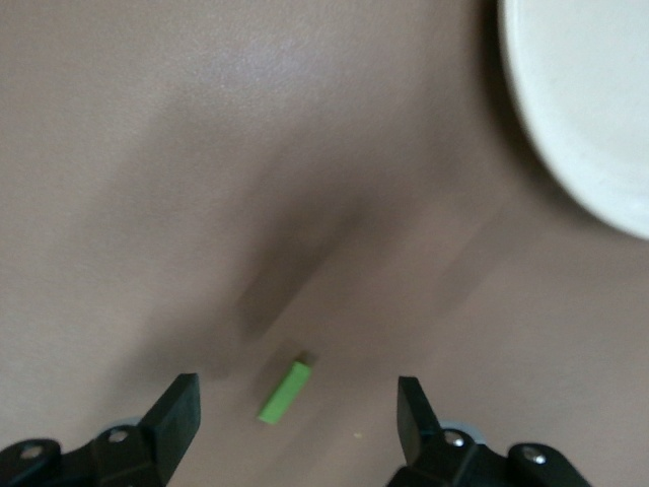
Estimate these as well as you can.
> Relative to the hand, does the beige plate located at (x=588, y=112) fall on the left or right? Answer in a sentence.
From the hand's current position, the beige plate located at (x=588, y=112) is to the right.
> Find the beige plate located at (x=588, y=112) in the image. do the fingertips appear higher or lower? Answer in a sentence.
In the image, the fingertips appear lower than the beige plate located at (x=588, y=112).
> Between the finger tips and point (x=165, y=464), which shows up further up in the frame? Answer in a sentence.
In the frame, the finger tips appear further up.
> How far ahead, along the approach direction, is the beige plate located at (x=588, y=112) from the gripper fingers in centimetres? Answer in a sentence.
Ignoring sideways offset, the beige plate located at (x=588, y=112) is ahead of the fingertips along the approach axis by 1.3 centimeters.
